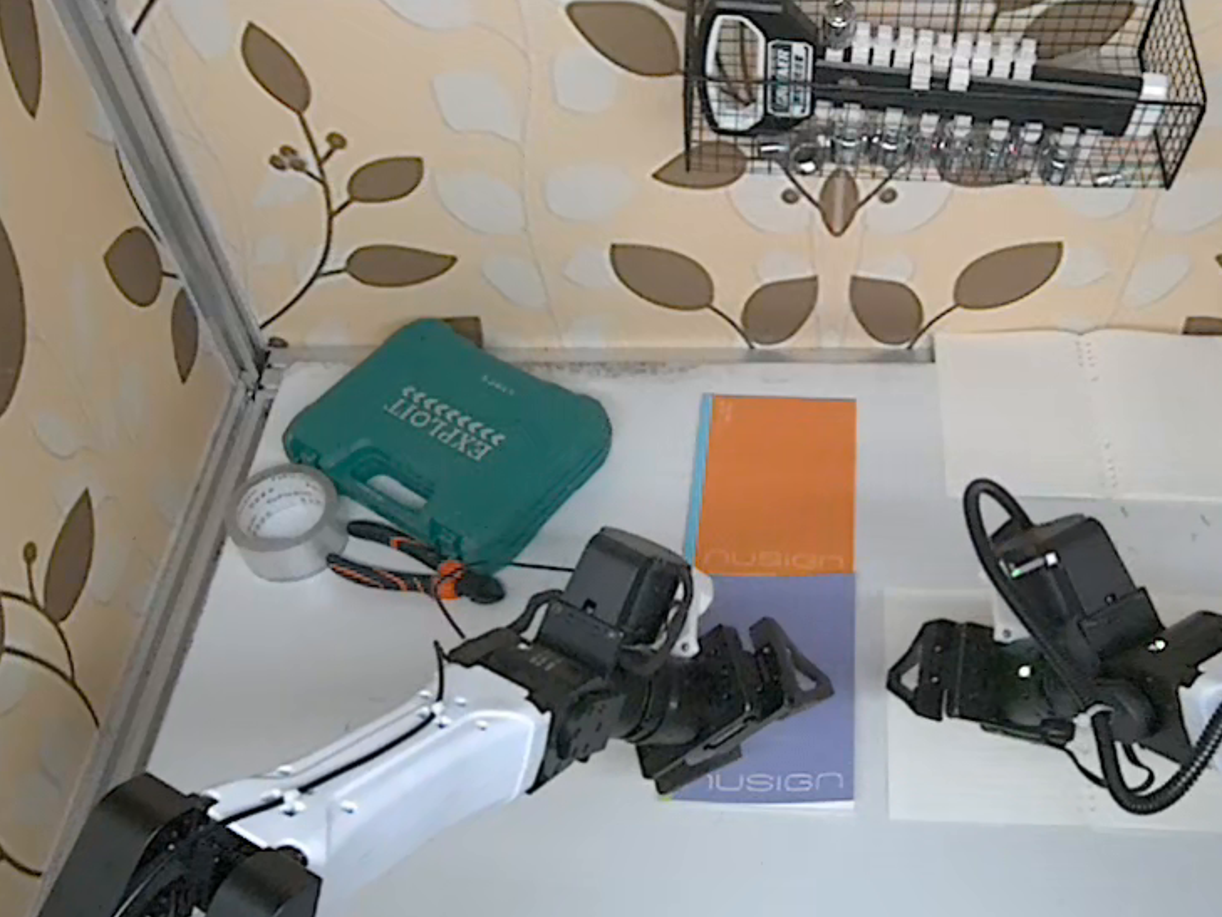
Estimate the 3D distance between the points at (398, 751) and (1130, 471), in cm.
77.9
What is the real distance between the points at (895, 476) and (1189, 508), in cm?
26.1
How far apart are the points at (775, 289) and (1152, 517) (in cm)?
41.5
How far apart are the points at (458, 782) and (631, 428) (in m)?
0.64
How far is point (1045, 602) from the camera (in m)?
0.74
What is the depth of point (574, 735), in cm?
64.8
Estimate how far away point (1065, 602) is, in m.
0.73
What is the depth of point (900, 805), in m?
0.93
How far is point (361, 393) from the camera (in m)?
1.14
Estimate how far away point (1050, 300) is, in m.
1.21
